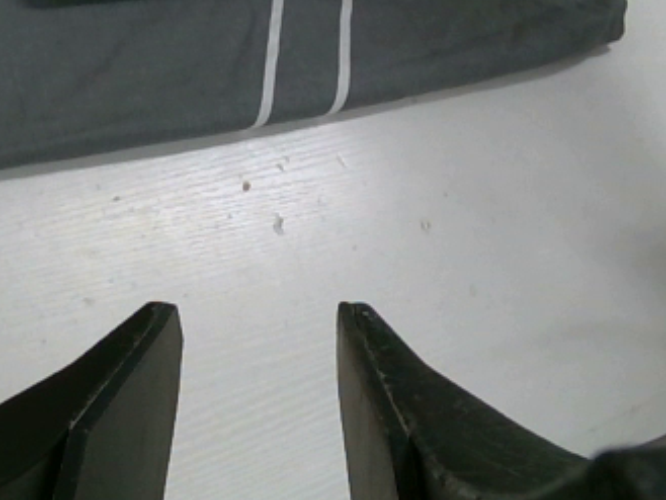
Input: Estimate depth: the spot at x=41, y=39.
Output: 16.0 in
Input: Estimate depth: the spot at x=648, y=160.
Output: 21.7 in
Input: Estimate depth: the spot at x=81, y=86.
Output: 15.9 in
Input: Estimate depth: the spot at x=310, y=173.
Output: 17.6 in
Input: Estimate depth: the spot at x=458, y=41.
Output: 19.9 in
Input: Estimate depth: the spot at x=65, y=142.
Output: 15.3 in
